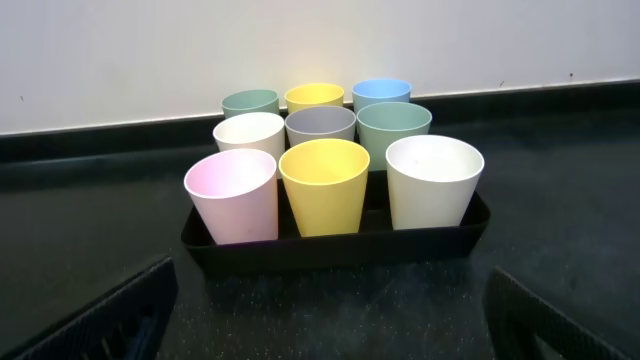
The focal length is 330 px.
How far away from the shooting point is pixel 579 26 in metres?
0.430

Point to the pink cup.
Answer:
(232, 195)

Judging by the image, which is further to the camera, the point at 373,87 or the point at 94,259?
the point at 373,87

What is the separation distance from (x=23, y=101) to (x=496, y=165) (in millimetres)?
679

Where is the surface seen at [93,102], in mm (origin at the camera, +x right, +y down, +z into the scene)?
(-334, -119, 489)

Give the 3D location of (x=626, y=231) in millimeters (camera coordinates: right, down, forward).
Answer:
(285, 46, 292)

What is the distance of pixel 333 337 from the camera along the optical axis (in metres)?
0.232

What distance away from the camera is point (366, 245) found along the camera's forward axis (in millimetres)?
263

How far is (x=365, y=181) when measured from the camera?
0.863 feet

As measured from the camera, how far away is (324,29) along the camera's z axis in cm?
42.9

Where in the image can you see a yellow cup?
(324,185)

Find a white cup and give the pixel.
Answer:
[431, 180]

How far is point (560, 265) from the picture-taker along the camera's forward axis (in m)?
0.267

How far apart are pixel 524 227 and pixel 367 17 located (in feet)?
1.015

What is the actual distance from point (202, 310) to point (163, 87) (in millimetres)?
352

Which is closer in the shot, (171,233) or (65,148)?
(171,233)

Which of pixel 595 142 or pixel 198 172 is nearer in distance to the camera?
pixel 198 172

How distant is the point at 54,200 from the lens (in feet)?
1.394

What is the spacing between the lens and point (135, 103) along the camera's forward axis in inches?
19.30

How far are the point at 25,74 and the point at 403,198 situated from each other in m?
0.557
